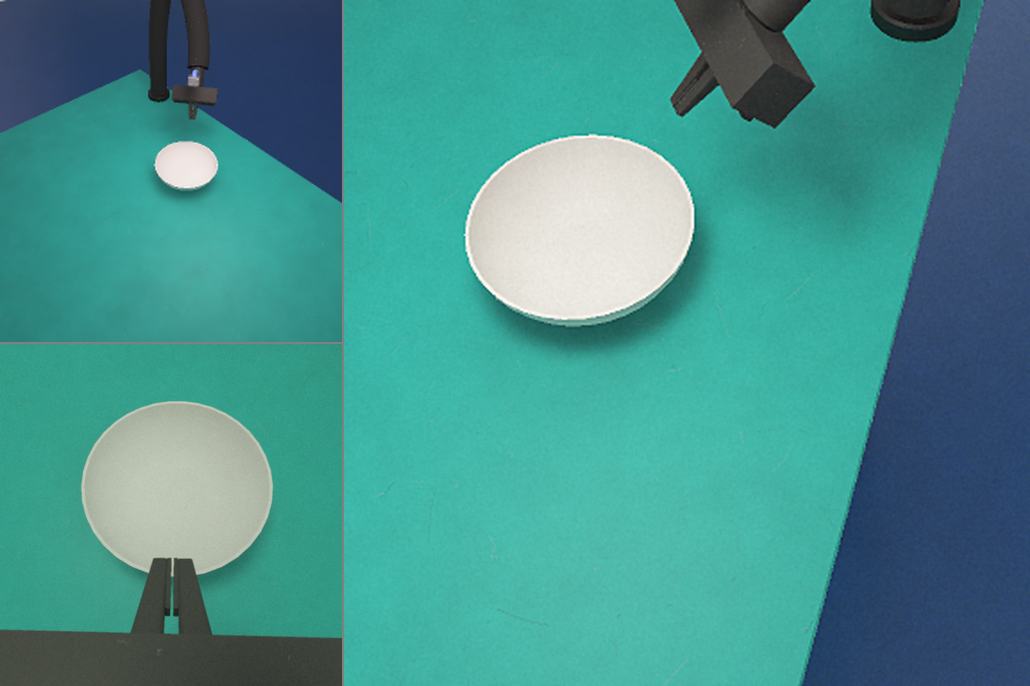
Q: Could you estimate how far the spot at (x=236, y=499) is from the camera?
A: ~0.268 m.
Q: whether the spot at (x=11, y=616) is farther from the viewer than the spot at (x=184, y=383)
(Y/N)
A: N.
Q: What depth does the camera see the spot at (x=60, y=486) at?
A: ~0.296 m.
Q: What's the camera depth reading for the bowl near (x=177, y=486)?
A: ~0.289 m.
Q: Tell me the distance from the camera to the spot at (x=284, y=561).
A: ~0.263 m.
Q: From where this photo was taken, how far away is the spot at (x=139, y=592)?
A: ~0.256 m.
